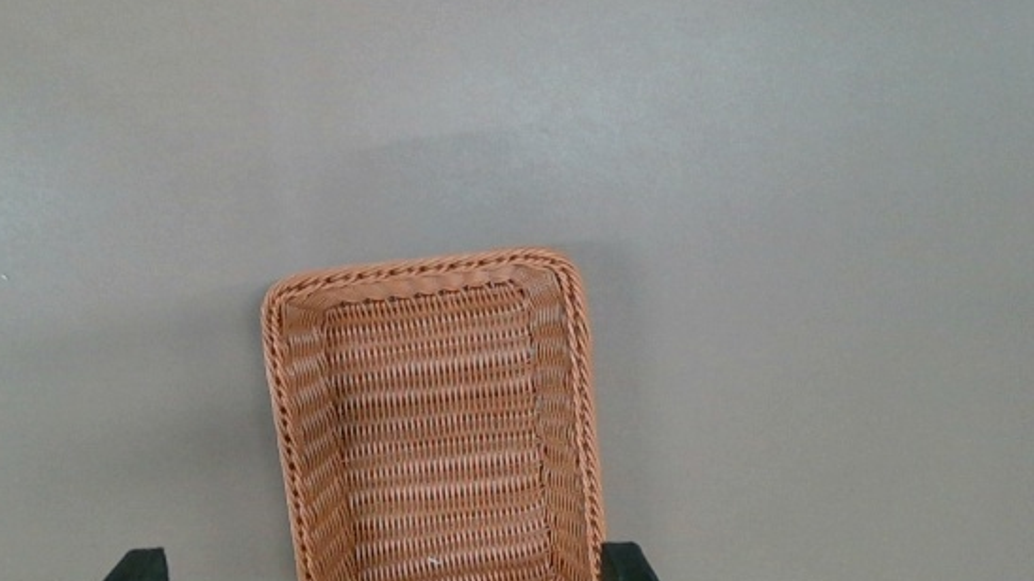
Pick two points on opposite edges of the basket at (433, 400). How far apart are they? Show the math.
Real span ≈ 24.3 cm
Opposite edges: (285, 486), (594, 451)
Apparent span = √((594 − 285)² + (486 − 451)²) = 311 px
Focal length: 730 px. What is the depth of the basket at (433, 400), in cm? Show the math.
Distance = focal length × real span ÷ apparent span = 730 × 24.3 ÷ 311 = 57.0 cm
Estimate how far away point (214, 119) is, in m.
0.588
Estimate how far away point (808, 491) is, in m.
0.617
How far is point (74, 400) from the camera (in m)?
0.624
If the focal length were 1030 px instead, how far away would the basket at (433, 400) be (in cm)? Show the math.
Distance = focal length × real span ÷ apparent span = 1030 × 24.3 ÷ 311 = 80.5 cm
